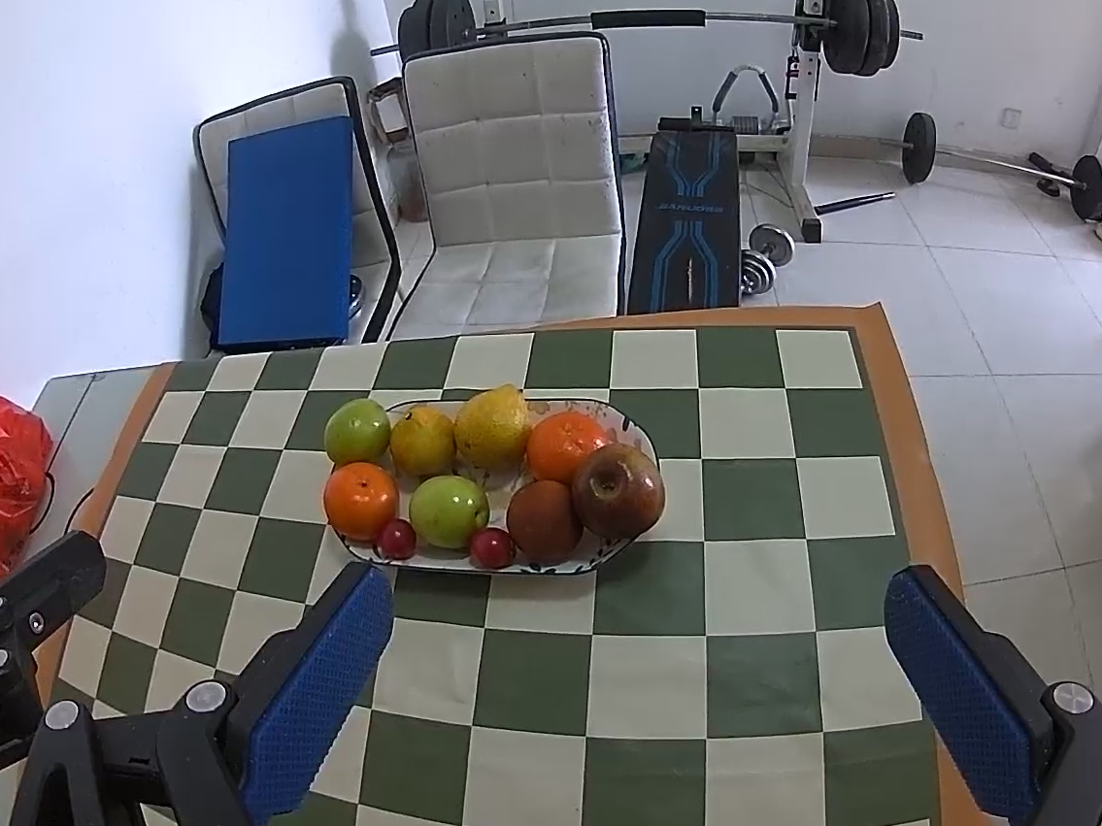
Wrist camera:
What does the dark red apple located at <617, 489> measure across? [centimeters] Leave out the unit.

6

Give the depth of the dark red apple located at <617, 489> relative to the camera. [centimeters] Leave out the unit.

38

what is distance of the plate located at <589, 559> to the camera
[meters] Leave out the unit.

0.41

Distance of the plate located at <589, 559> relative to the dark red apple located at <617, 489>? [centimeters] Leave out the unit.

7

